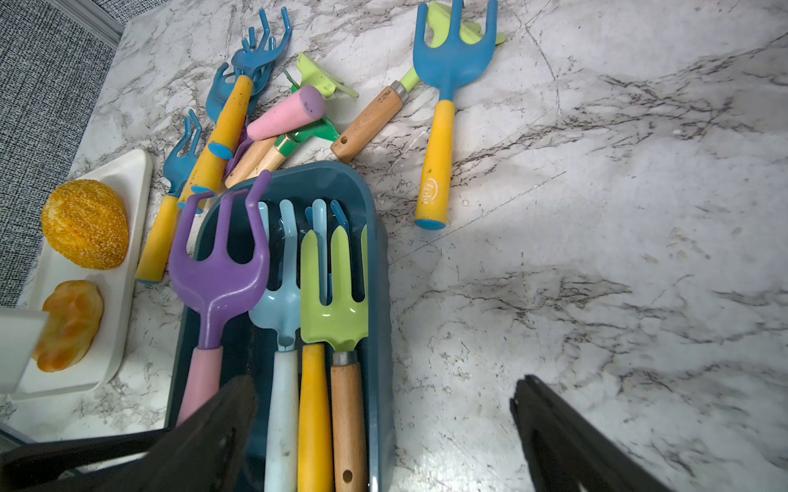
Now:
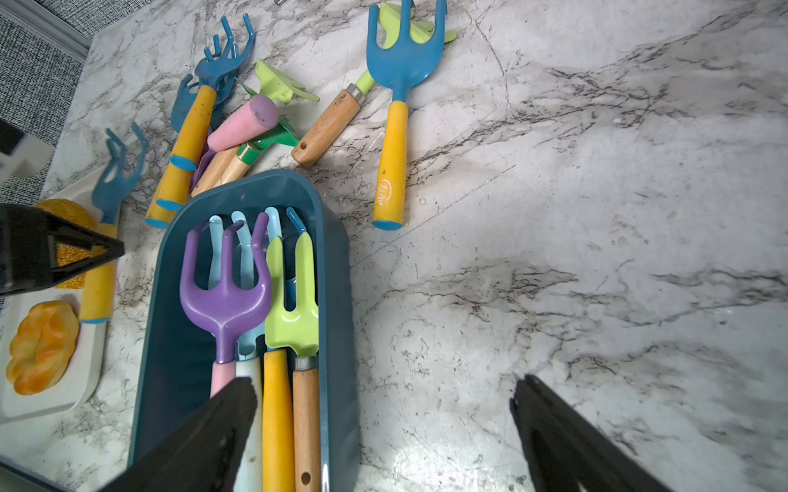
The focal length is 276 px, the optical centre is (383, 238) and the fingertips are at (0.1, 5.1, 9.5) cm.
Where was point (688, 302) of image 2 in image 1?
[752, 322]
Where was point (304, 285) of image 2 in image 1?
[340, 280]
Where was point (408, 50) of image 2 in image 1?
[457, 50]
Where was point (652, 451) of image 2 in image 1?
[712, 473]
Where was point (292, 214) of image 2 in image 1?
[336, 207]
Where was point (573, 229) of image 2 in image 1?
[628, 240]
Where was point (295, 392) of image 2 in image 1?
[334, 388]
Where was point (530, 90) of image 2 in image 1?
[583, 97]
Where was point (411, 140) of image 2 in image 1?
[455, 141]
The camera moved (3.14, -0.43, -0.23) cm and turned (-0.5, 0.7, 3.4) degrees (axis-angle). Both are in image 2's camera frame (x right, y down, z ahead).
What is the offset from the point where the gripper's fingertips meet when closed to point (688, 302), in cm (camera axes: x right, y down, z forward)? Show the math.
Same point in image 1: (752, 322)
Lens distortion: small
With the camera's turn undone = (752, 322) rotated by (0.5, -0.7, -3.4) degrees = (746, 297)
Shift in x = 746 - 688 = 58 px
Pixels from centre = 746 - 383 = 363 px
Depth = (focal length × move right - pixels from centre × move ahead) / shift = (276 × 3.14 - 363 × (-0.23)) / 58 = (866.64 - (-83.49)) / 58 = 950.13 / 58 = 16.4 cm
Right of the camera ≈ 18.1 cm
Down from the camera ≈ 3.6 cm
Offset = (right, down, depth) - fingertips = (18.1, 3.6, 16.4) - (0.1, 5.1, 9.5) = (18.0, -1.5, 6.9) cm
Between the fingers? no
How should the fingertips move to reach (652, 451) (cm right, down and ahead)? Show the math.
Same point in image 1: (712, 473)
Lens distortion: small
With the camera's turn undone = (712, 473) rotated by (0.5, -0.7, -3.4) degrees = (715, 446)
Shift in x = 715 - 652 = 63 px
Pixels from centre = 715 - 383 = 332 px
Depth = (focal length × move right - pixels from centre × move ahead) / shift = (276 × 3.14 - 332 × (-0.23)) / 63 = (866.64 - (-76.36)) / 63 = 943 / 63 = 15.0 cm
Right of the camera ≈ 14.7 cm
Down from the camera ≈ 10.8 cm
Offset = (right, down, depth) - fingertips = (14.7, 10.8, 15.0) - (0.1, 5.1, 9.5) = (14.6, 5.7, 5.5) cm
Between the fingers? no
